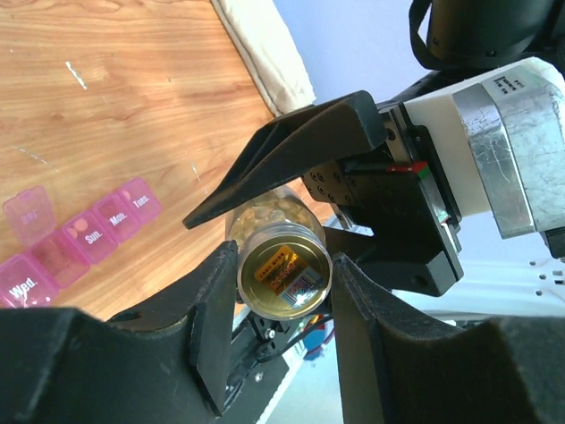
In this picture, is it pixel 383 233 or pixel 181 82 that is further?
pixel 181 82

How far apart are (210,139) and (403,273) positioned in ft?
1.09

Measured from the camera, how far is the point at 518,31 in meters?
0.16

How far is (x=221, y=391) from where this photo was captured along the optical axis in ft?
0.37

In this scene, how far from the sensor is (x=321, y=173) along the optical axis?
7.91 inches

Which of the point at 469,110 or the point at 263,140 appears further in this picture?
the point at 263,140

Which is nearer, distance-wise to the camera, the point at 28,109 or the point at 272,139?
the point at 272,139

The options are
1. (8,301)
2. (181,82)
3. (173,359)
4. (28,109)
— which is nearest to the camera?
(173,359)

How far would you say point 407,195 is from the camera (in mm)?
155

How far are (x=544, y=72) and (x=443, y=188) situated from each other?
0.06m

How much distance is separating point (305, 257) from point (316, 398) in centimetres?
45.0

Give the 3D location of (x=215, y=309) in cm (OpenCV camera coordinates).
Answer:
(-1.9, 2.8, 9.9)

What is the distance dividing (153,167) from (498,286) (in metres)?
0.39

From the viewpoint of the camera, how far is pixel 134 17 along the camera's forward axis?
0.38 meters

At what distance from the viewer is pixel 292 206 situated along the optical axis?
0.17 metres

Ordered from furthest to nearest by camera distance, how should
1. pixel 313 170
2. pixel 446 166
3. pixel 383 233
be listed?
pixel 313 170, pixel 383 233, pixel 446 166

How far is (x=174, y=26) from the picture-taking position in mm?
427

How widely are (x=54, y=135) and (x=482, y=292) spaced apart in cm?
44.5

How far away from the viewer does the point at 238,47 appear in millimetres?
516

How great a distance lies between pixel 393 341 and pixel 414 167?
101 millimetres

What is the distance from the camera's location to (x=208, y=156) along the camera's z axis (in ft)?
1.41

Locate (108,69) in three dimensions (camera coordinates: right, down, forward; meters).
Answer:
(-0.171, -0.141, 0.344)

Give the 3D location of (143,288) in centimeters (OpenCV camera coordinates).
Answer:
(-13.1, 7.2, 32.9)
